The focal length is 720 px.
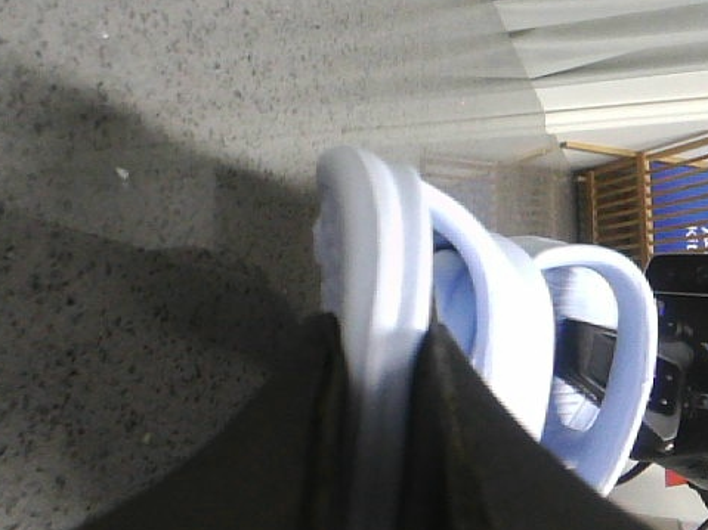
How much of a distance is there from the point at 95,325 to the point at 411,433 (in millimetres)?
105

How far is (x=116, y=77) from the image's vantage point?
0.193m

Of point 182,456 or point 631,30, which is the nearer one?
point 182,456

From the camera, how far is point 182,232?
22.0 centimetres

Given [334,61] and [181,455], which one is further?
[334,61]

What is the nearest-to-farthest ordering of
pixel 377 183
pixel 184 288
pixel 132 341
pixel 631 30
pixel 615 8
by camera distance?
pixel 377 183 → pixel 132 341 → pixel 184 288 → pixel 615 8 → pixel 631 30

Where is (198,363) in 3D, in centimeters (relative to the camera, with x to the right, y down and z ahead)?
(-4.7, 3.0, 22.7)

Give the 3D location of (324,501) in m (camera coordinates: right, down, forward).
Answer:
(-0.003, 0.024, 0.076)

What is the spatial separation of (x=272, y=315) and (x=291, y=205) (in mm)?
46

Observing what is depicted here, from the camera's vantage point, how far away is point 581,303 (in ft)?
1.103

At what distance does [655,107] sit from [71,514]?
1073 mm

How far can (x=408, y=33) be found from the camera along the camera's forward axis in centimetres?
45.3

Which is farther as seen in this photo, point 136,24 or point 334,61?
point 334,61

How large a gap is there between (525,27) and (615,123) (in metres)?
0.380

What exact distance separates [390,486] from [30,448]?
9.4 cm

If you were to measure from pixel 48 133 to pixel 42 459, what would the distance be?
0.074 meters

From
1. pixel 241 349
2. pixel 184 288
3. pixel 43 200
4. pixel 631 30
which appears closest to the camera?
pixel 43 200

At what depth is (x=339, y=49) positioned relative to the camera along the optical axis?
1.121ft

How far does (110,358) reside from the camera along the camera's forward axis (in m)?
0.190

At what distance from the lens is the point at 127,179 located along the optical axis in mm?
197

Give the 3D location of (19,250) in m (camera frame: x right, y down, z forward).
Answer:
(-0.073, -0.003, 0.164)

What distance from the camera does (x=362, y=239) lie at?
0.382 ft

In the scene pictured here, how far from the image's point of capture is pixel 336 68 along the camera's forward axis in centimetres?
33.7
